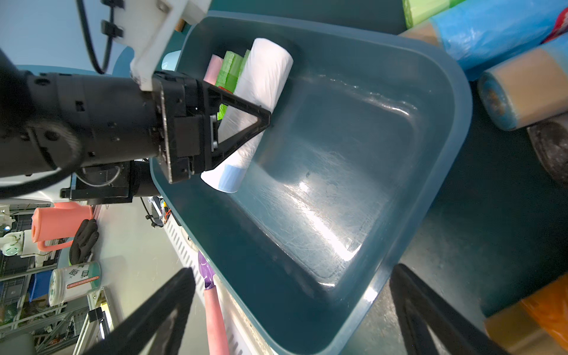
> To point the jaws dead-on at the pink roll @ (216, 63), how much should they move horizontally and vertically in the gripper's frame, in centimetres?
left: 11.0 centimetres and up: 8.7 centimetres
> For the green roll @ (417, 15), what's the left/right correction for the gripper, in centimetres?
right: 10.7 centimetres
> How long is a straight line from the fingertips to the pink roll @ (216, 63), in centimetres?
approximately 31.0 centimetres
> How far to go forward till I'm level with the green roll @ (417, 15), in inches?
approximately 5.6 inches
